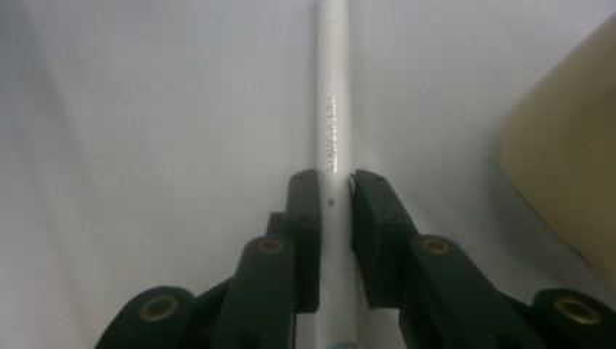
Farther one, pixel (83, 236) or pixel (382, 185)? Looks like pixel (83, 236).
How far is pixel (410, 226) from where the picture was taken? No need to be exact. Pixel (410, 226) sits about 0.07 metres away.
what depth is pixel (302, 201) at
No need to be exact. It's 0.08 metres away.
Tell me if pixel (324, 231) is nearer to the camera than 0.2 metres. Yes or no? Yes
Taking 0.05 metres as the threshold, is pixel (529, 204) beyond it from the camera? Yes or no? Yes
